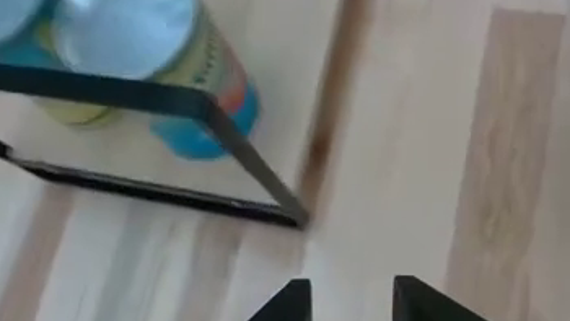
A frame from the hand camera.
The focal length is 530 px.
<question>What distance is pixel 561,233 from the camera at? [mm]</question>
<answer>306 millimetres</answer>
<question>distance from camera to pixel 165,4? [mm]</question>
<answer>246 millimetres</answer>
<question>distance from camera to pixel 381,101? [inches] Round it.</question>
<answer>14 inches</answer>
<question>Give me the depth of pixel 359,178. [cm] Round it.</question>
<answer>35 centimetres</answer>
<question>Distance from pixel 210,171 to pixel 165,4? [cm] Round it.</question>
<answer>11 centimetres</answer>
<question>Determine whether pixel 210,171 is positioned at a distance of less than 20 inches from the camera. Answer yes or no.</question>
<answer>yes</answer>
